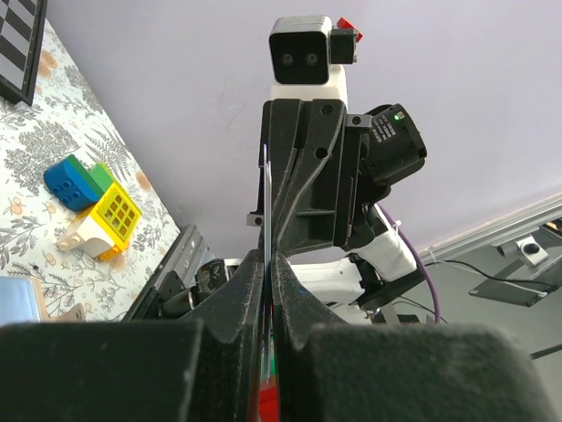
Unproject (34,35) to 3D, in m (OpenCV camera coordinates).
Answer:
(-0.353, -0.251, 0.500)

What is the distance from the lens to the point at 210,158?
72.6 cm

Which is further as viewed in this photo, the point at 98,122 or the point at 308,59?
the point at 98,122

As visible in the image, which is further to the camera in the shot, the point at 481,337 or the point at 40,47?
the point at 40,47

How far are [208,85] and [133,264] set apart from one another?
0.36m

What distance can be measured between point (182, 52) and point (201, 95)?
81 millimetres

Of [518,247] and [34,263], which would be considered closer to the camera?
[34,263]

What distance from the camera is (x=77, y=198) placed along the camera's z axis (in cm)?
43.3

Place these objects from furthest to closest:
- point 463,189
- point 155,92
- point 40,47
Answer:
point 463,189, point 155,92, point 40,47

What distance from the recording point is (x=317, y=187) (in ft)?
0.83

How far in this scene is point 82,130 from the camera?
547mm

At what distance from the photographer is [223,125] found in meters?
0.70

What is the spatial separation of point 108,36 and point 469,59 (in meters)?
0.65

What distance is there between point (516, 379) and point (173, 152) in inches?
29.10

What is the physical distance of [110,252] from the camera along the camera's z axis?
448 millimetres

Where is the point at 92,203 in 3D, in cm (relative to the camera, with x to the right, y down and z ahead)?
(-24.0, -1.0, 44.6)

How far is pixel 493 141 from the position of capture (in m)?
0.71

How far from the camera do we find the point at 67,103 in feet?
1.77

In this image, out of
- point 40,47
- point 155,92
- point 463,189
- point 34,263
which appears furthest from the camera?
point 463,189

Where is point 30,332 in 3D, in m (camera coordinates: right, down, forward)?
(-0.024, 0.012, 0.033)

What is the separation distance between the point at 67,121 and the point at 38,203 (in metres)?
0.18

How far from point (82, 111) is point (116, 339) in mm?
643

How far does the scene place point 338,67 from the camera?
0.892 feet
